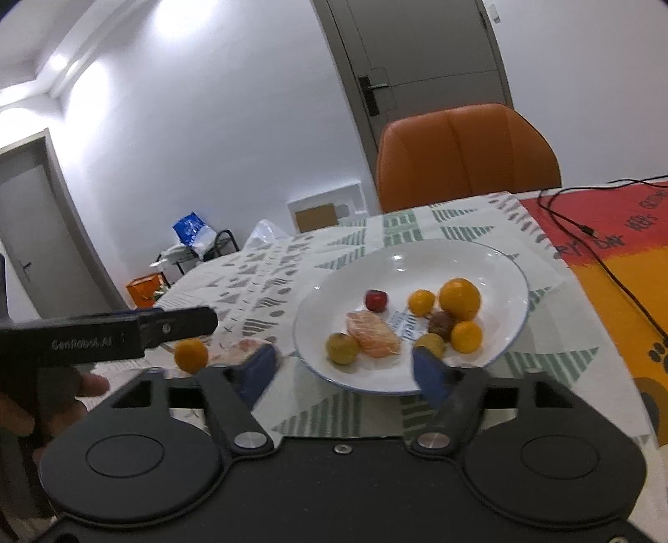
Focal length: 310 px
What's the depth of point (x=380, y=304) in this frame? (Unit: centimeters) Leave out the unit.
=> 30.0
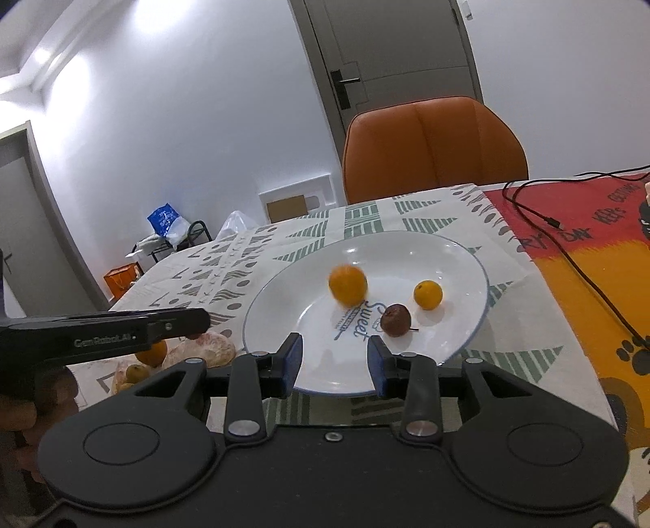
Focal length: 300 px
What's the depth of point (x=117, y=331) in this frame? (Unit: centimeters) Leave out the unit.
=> 11.4
